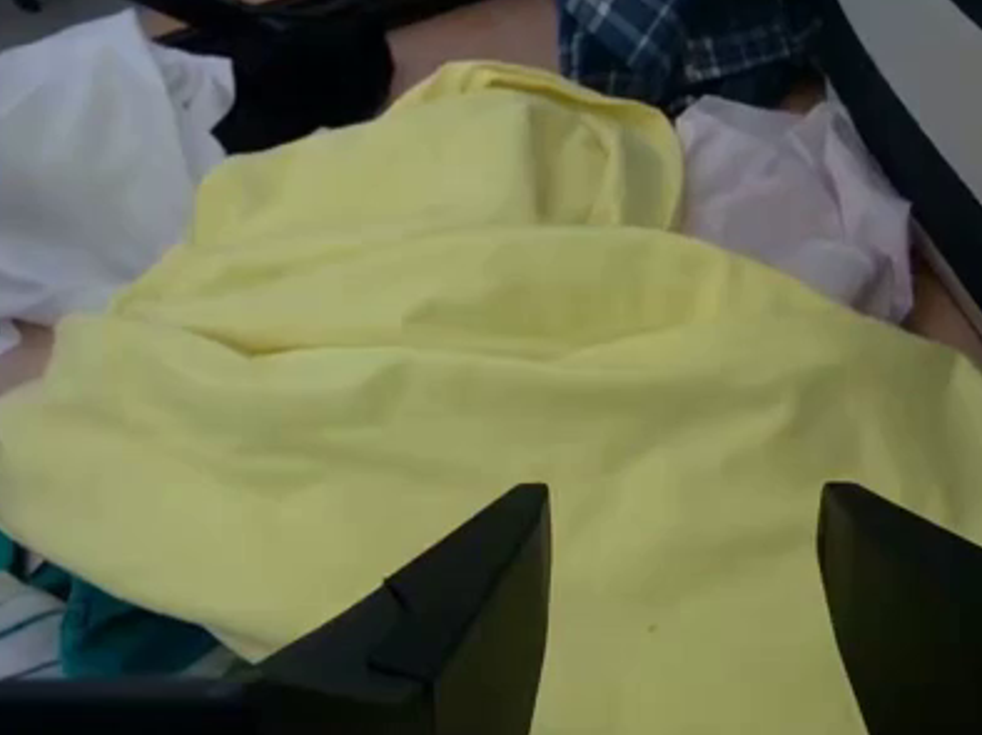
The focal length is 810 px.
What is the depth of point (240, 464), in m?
0.250
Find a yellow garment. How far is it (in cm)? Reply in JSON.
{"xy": [405, 345], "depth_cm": 26.2}
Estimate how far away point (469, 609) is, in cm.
6.9
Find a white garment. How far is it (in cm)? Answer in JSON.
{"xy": [791, 200], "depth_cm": 34.7}
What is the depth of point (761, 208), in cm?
34.2
